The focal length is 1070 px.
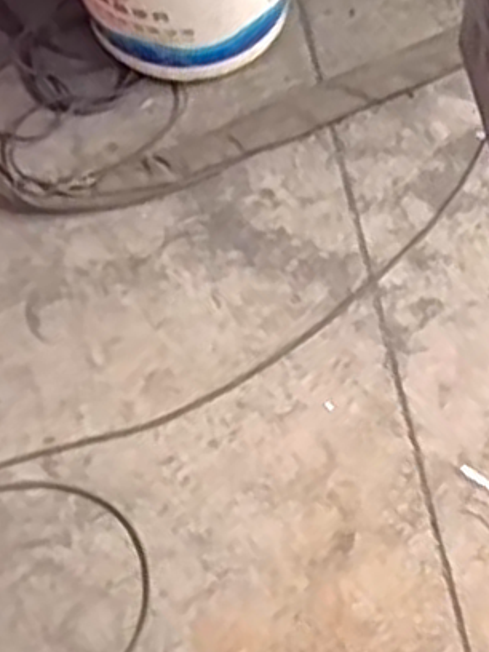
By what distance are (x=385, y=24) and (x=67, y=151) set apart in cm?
44.5

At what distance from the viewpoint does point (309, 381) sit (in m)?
1.252

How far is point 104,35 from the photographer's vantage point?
4.523 feet

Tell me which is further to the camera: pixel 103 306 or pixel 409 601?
pixel 103 306

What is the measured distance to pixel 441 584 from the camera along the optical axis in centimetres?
115.3

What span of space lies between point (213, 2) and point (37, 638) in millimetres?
736

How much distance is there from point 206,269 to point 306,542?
352 millimetres

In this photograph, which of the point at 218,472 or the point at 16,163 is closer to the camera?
the point at 218,472

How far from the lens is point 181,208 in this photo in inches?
52.76

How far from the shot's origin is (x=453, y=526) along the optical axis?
1175mm

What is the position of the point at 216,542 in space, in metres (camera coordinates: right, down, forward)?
(-0.031, 0.244, 1.206)

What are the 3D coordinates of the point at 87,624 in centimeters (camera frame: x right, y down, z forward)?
(-17.1, 32.5, 117.8)

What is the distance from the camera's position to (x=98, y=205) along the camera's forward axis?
133.6 cm

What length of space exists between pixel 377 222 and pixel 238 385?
0.264 m

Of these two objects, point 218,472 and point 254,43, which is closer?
point 218,472

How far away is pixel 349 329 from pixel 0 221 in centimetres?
45.2

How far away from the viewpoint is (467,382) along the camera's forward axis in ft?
4.075

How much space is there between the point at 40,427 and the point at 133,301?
0.607ft

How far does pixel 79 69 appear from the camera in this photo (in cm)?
140.7

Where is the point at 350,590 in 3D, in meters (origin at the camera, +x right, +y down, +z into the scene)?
(0.117, 0.290, 1.167)

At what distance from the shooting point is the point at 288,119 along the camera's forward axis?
1362 mm
